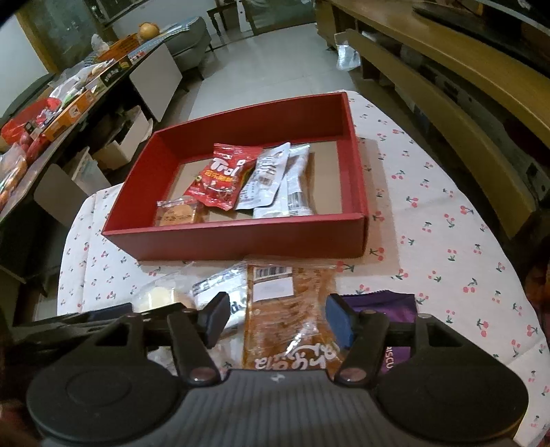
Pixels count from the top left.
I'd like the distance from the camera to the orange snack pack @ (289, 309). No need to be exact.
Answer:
approx. 0.19 m
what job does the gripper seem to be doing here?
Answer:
It seems to be packing small packets from the table into an open box.
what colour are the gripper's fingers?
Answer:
The gripper's fingers are black.
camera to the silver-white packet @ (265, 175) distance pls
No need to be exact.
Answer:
approx. 0.28 m
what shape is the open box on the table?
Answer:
Rectangular, with low sides
